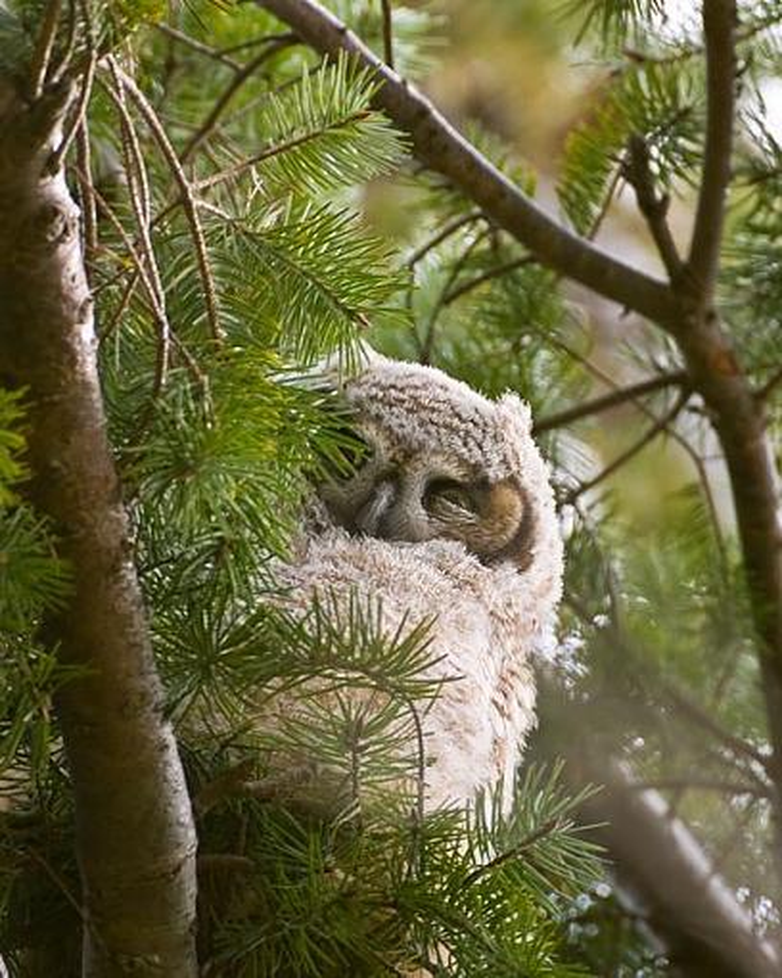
**Question:** Find the depth of the owl at pixel (445, 557). Reply in plain English.
**Answer:** The owl at pixel (445, 557) sits about 4.4 ft away.

